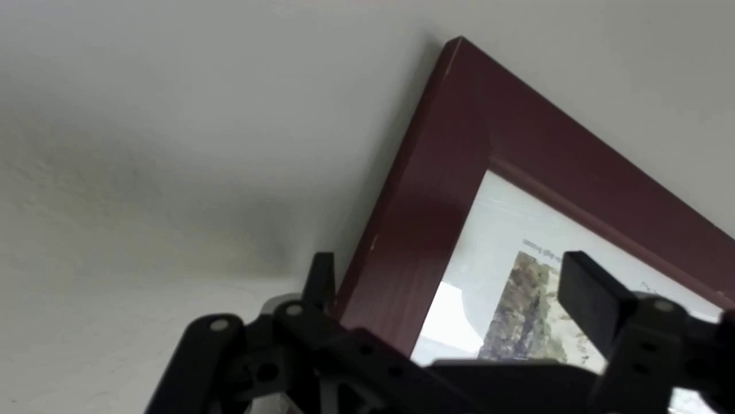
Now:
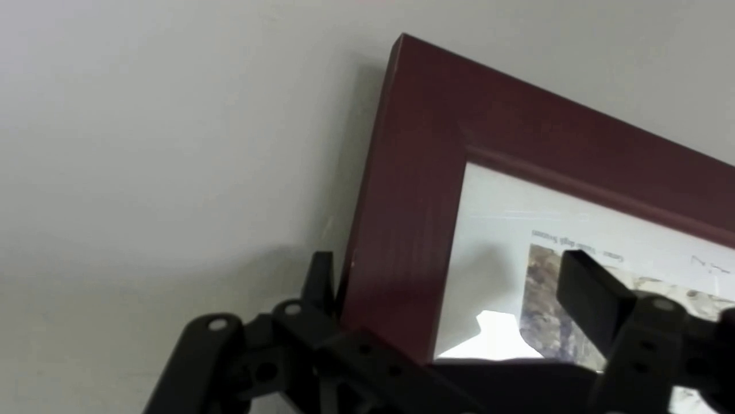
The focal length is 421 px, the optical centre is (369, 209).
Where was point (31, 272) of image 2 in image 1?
[162, 180]
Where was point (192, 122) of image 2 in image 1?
[332, 74]
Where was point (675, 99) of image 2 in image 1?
[714, 165]
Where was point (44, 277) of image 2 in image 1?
[172, 188]
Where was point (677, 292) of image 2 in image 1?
hidden
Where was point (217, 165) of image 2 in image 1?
[343, 122]
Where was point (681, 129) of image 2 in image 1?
[708, 191]
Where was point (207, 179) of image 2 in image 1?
[331, 133]
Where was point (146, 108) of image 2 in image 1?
[295, 49]
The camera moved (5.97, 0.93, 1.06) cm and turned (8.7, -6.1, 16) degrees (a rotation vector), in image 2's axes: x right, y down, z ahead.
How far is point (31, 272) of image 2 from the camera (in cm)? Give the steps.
In image 1: (162, 180)
Lens distortion: small
Without the rotation = (162, 180) rotated by (-8.7, 6.1, -16) degrees = (221, 293)
Disparity in x = 221 - 31 = 190 px
Pixels from centre = 221 - 369 = -148 px
Depth = (focal length · move right - pixels from centre · move ahead) / disparity = (421 · 5.97 - (-148) · 1.06) / 190 = (2513.37 - (-156.88)) / 190 = 2670.25 / 190 = 14.1 cm
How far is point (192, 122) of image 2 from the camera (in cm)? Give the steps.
In image 1: (332, 74)
Lens distortion: small
Without the rotation = (332, 74) rotated by (-8.7, 6.1, -16) degrees = (351, 150)
Disparity in x = 351 - 192 = 159 px
Pixels from centre = 351 - 369 = -18 px
Depth = (focal length · move right - pixels from centre · move ahead) / disparity = (421 · 5.97 - (-18) · 1.06) / 159 = (2513.37 - (-19.08)) / 159 = 2532.45 / 159 = 15.9 cm
